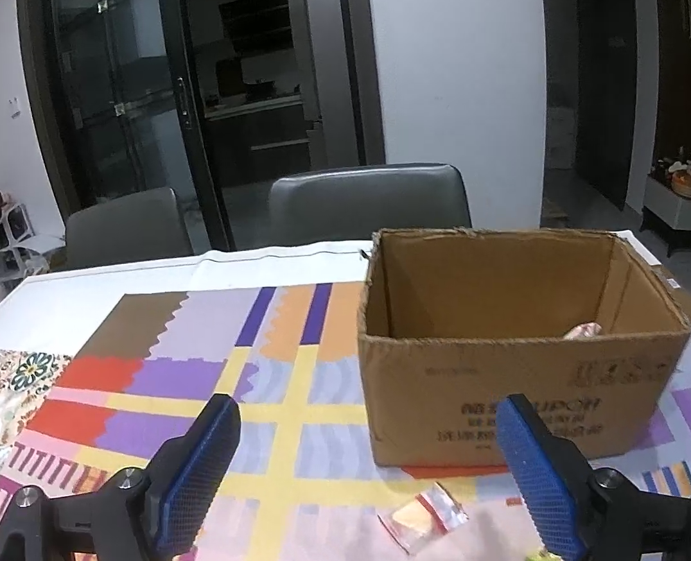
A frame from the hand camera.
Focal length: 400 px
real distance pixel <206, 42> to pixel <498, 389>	377.4 centimeters
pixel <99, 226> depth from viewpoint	83.0 centimeters
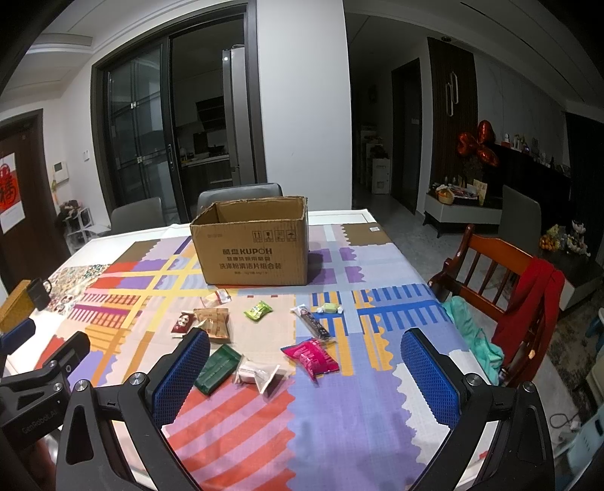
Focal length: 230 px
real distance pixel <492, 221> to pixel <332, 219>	249.5 centimeters
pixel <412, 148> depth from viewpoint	262.1 centimeters
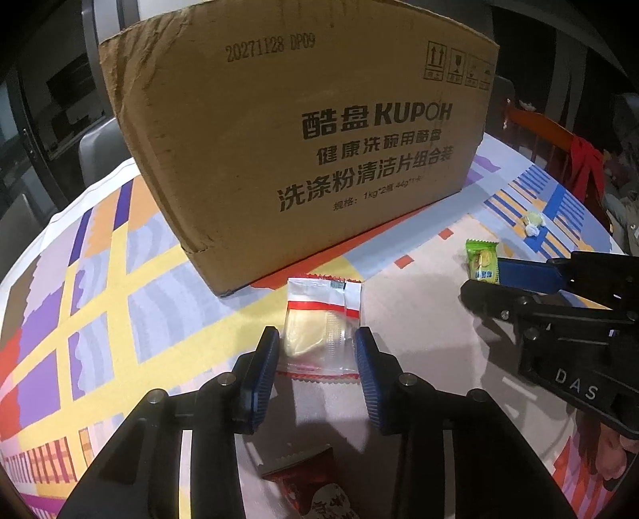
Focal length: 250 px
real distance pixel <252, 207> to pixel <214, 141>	3.8 centimeters
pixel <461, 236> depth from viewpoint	16.9 centimeters
